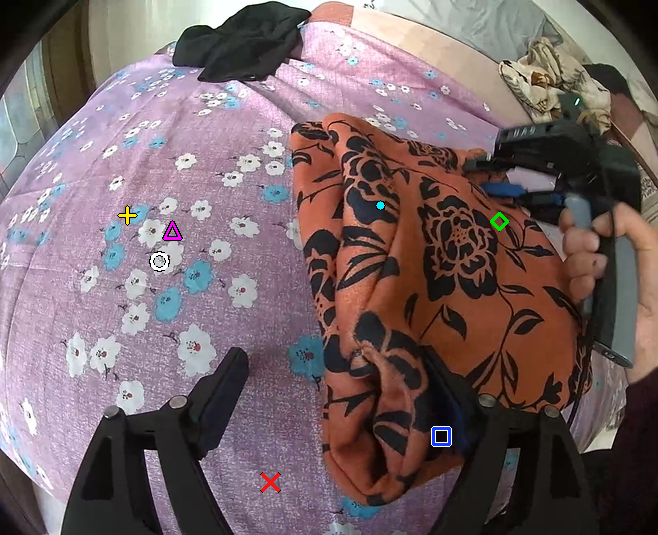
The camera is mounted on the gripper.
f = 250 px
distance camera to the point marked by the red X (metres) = 0.096
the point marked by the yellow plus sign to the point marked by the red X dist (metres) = 0.214
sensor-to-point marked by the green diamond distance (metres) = 0.162
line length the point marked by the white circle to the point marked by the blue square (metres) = 0.183
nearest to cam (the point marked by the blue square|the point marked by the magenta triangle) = point marked by the blue square
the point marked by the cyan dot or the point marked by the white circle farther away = point marked by the white circle
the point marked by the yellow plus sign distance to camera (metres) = 0.153
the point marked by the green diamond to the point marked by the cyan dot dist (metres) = 0.126
